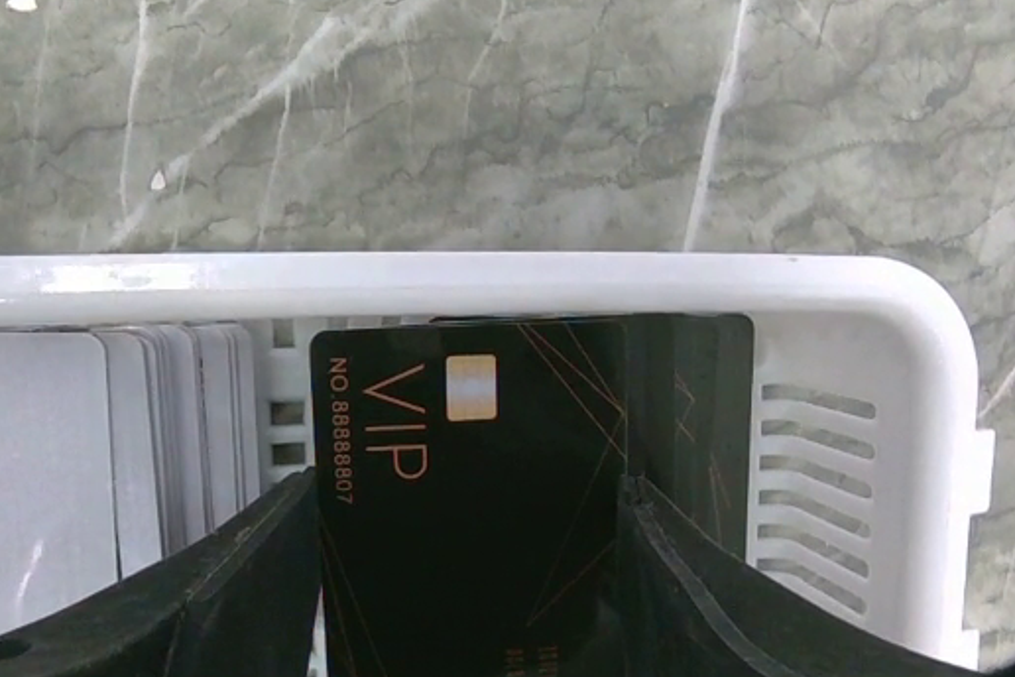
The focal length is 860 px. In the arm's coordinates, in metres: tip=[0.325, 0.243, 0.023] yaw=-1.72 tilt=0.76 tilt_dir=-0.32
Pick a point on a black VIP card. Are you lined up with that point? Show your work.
Black VIP card: pixel (469, 412)
Where the gripper would land if lowered vertically: (465, 493)
Gap right in the picture: about 0.001 m
Gap up in the picture: about 0.014 m
Picture right, in the arm's axes = (cos(yaw), sin(yaw)) = (cos(-1.72), sin(-1.72)) = (-0.149, -0.989)
Picture up, in the arm's axes = (-sin(yaw), cos(yaw)) = (0.989, -0.149)
Move = gap right * picture right + gap up * picture up = 0.001 * (-0.149, -0.989) + 0.014 * (0.989, -0.149) = (0.014, -0.003) m
Goal = tip + move = (0.325, 0.243) + (0.014, -0.003) = (0.339, 0.240) m
Distance to move = sqrt(0.014^2 + (-0.003)^2) = 0.014 m
Lined up (within 0.02 m)? 0.014 < 0.02, so yes
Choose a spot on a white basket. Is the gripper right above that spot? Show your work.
White basket: pixel (892, 361)
Where the gripper would land if lowered vertically: (465, 493)
Gap right in the picture: about 0.071 m
Gap up in the picture: about 0.024 m
Picture right, in the arm's axes = (cos(yaw), sin(yaw)) = (cos(-1.72), sin(-1.72)) = (-0.149, -0.989)
Picture up, in the arm's axes = (-sin(yaw), cos(yaw)) = (0.989, -0.149)
Move = gap right * picture right + gap up * picture up = 0.071 * (-0.149, -0.989) + 0.024 * (0.989, -0.149) = (0.013, -0.074) m
Goal = tip + move = (0.325, 0.243) + (0.013, -0.074) = (0.338, 0.169) m
Distance to move = sqrt(0.013^2 + (-0.074)^2) = 0.075 m
Lined up (within 0.02 m)? 0.075 >= 0.02, so no
